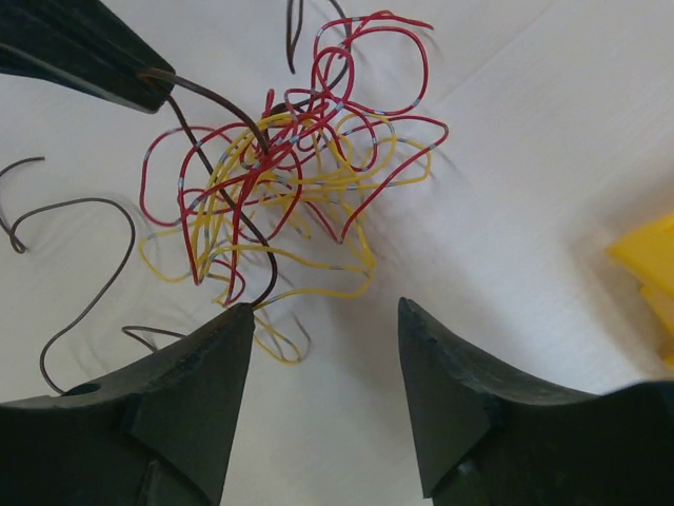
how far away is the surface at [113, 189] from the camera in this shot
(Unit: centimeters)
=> Looks like 22.6 cm.
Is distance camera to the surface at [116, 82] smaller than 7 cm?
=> No
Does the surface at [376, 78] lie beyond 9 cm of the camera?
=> Yes
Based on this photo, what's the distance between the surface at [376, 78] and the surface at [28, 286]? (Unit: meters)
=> The distance is about 0.226 m.
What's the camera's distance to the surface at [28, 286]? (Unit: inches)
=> About 9.4 in.
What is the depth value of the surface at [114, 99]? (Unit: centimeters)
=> The surface at [114, 99] sits about 10.8 cm away.
